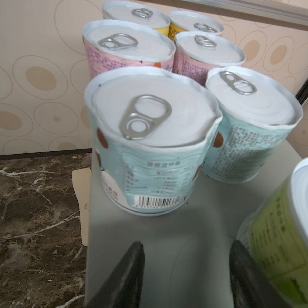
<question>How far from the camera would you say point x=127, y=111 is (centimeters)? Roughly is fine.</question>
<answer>Approximately 9 cm</answer>
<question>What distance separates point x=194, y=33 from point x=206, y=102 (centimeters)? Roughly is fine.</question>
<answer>Approximately 13 cm</answer>
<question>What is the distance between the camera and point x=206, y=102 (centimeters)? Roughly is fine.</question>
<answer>Approximately 11 cm</answer>
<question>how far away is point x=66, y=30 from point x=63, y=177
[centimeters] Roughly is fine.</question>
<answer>Approximately 35 cm</answer>
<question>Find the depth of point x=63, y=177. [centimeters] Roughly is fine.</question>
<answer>Approximately 55 cm</answer>
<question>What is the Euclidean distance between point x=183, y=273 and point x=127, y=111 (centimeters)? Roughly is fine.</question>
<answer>Approximately 9 cm</answer>
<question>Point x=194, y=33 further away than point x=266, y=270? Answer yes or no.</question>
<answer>Yes</answer>
